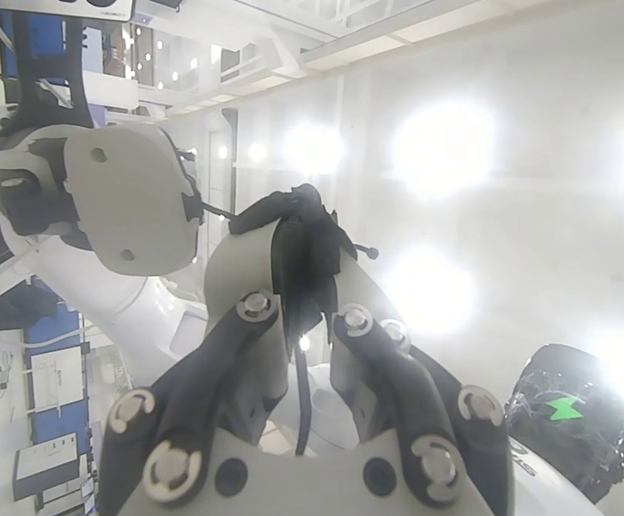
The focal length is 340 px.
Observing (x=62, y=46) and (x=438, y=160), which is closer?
(x=62, y=46)

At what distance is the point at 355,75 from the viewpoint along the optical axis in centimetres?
493.6

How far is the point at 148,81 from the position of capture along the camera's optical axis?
604.5 centimetres

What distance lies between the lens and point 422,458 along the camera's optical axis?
2.54 inches

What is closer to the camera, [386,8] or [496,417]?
[496,417]

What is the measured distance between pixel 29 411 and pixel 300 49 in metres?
6.846

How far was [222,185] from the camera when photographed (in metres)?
6.405

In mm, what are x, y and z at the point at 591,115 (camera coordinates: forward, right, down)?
(2968, 2518, -1293)

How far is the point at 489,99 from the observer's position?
3591 millimetres

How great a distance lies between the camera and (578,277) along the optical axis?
3192 mm

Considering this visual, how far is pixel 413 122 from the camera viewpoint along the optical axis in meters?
4.276

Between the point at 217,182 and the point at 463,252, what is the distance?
4.548 metres

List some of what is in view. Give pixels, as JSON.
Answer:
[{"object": "strap", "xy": [300, 381]}]

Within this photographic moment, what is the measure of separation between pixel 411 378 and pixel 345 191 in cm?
513.8

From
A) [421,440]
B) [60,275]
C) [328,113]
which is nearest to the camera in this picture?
[421,440]

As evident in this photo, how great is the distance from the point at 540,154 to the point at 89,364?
6.899 meters

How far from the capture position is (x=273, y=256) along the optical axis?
11.8cm

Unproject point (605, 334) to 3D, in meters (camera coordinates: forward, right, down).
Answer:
(3.119, 2.625, 0.663)
